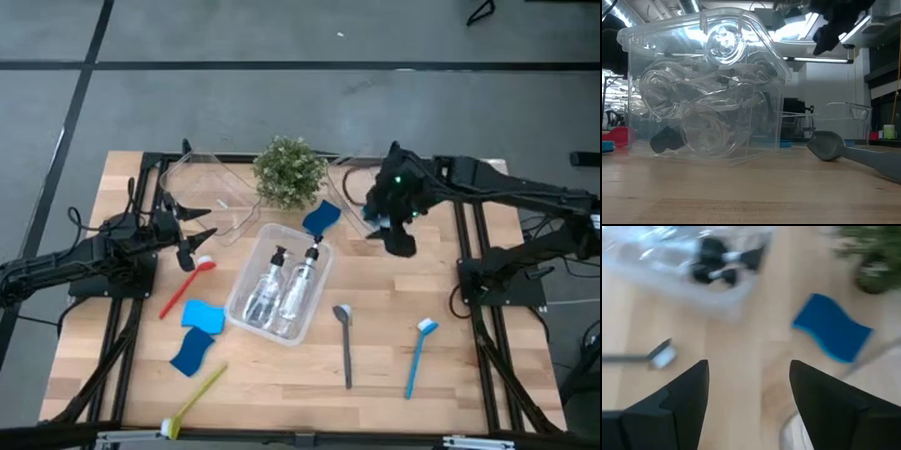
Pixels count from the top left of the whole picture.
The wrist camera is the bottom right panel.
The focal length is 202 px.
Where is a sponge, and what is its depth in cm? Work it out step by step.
Position in the image: (833, 335)
Endpoints: (802, 307), (860, 350)
Size in the image = sqrt((860 - 802)**2 + (350 - 307)**2) = 72 px
Real size ~ 10.8 cm
Depth = focal length * real size / size in the image = 202 * 10.8 / 72 = 30.3 cm
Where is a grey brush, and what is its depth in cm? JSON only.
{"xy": [622, 356], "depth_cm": 34.5}
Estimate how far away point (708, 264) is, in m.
0.20
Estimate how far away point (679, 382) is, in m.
0.08
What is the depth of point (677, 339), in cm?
34.5
